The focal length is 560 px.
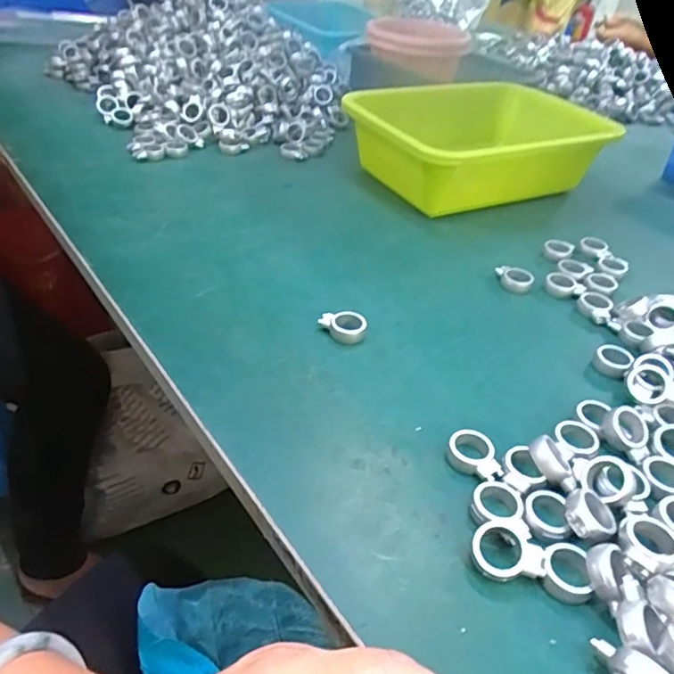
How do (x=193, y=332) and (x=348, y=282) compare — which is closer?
(x=193, y=332)

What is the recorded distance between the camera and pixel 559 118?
657 mm

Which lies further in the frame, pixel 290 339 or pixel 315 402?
pixel 290 339

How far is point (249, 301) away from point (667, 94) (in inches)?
32.66

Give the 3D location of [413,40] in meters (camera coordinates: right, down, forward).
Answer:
(0.115, -0.446, 0.849)

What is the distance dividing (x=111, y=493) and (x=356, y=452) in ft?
2.304

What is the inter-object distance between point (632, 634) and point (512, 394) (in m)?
0.165

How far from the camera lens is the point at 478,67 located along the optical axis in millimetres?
821

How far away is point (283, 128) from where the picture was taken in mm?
697

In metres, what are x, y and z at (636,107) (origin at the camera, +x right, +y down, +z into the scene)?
(0.465, -0.357, 0.878)

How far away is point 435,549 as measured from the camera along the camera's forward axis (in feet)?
0.920

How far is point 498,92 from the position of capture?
68.3cm

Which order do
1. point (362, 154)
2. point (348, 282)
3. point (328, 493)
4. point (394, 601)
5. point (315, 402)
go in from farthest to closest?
point (362, 154)
point (348, 282)
point (315, 402)
point (328, 493)
point (394, 601)

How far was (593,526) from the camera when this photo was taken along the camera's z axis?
27.6 centimetres

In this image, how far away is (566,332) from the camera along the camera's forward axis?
0.433 meters

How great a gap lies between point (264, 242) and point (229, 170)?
0.543 ft

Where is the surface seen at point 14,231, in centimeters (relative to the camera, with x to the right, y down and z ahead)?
(-43.9, -14.4, 77.0)

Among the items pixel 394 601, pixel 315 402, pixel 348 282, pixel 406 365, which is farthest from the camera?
pixel 348 282

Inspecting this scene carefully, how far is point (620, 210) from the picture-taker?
24.17 inches

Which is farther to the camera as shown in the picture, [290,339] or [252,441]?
[290,339]

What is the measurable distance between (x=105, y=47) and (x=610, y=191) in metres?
0.692

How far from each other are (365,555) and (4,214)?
703mm

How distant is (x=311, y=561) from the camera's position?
267 mm
